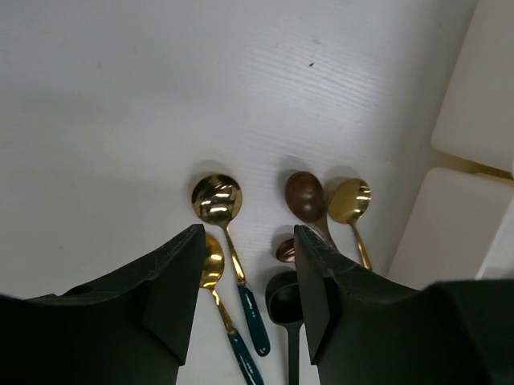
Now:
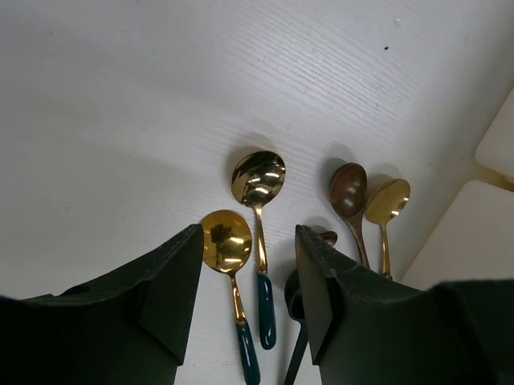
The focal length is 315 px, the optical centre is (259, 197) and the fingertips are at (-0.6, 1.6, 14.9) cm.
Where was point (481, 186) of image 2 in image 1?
[444, 173]
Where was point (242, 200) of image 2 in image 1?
[206, 219]
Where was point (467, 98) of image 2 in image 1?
[407, 94]
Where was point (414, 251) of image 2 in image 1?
[393, 245]
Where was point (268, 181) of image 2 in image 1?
[221, 201]
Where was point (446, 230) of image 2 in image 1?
[417, 220]
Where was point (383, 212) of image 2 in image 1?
[348, 211]
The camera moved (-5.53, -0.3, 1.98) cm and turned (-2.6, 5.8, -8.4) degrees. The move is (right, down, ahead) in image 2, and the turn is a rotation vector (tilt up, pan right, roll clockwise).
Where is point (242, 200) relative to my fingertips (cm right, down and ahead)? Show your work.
Match in image 1: (206, 219)
Lens distortion: small
With the camera's turn undone = (206, 219) rotated by (2.6, -5.8, 8.4) degrees = (171, 195)
Parallax in x = 171 - 242 = -71 px
Pixels from centre = 171 - 259 = -88 px
Depth = (focal length × move right - pixels from centre × move ahead) / parallax = (315 × (-5.53) - (-88) × 1.98) / (-71) = (-1741.95 - (-174.24)) / (-71) = -1567.71 / (-71) = 22.1 cm
Right of the camera = (x - centre x) × depth / focal length = (242 - 259) × 22.1 / 315 = -1.2 cm
Down from the camera = (y - centre y) × depth / focal length = (200 - 197) × 22.1 / 315 = 0.2 cm
Offset = (right, down, depth) - fingertips = (-1.2, 0.2, 22.1) - (-0.6, 1.6, 14.9) = (-0.6, -1.4, 7.2) cm
Is that point where the fingertips would close? no
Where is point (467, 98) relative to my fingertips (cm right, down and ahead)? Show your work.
Match in image 1: (407, 94)
Lens distortion: small
With the camera's turn undone = (407, 94) rotated by (2.6, -5.8, 8.4) degrees = (385, 103)
Parallax in x = 385 - 467 = -82 px
Pixels from centre = 385 - 259 = 126 px
Depth = (focal length × move right - pixels from centre × move ahead) / parallax = (315 × (-5.53) - 126 × 1.98) / (-82) = (-1741.95 - 249.48) / (-82) = -1991.43 / (-82) = 24.3 cm
Right of the camera ≈ 16.3 cm
Down from the camera ≈ -7.7 cm
Offset = (right, down, depth) - fingertips = (16.3, -7.7, 24.3) - (-0.6, 1.6, 14.9) = (16.9, -9.3, 9.4) cm
Is that point where the fingertips would close? no
